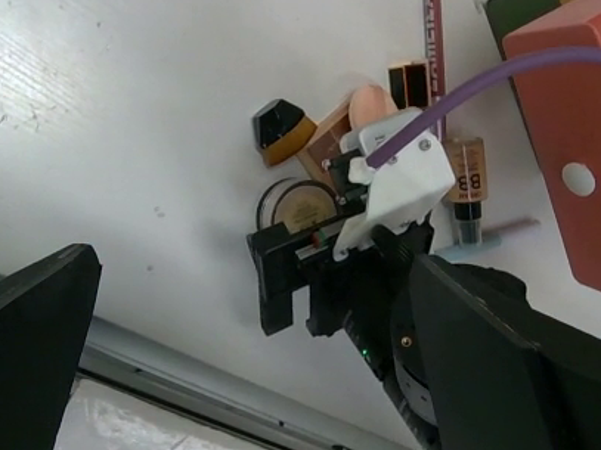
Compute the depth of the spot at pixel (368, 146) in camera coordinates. 28.0 centimeters.
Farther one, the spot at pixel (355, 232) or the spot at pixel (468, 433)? The spot at pixel (355, 232).
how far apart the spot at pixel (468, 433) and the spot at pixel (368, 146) 18.6 centimeters.
